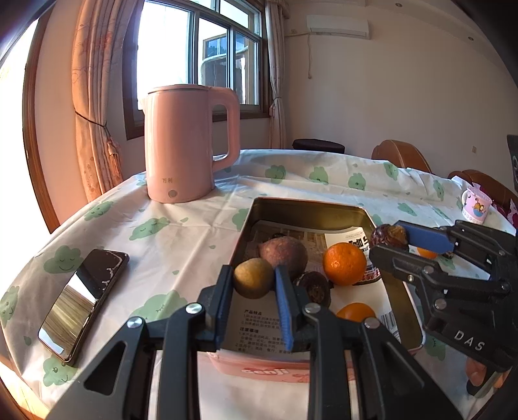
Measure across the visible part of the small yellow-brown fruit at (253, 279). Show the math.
Real size ≈ 2.5 cm
Edge pixels: (253, 257), (253, 299)
Size in the image = 299 − 257 = 42 px
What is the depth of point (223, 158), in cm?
37.7
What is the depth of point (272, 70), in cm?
178.2
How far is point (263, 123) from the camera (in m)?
2.08
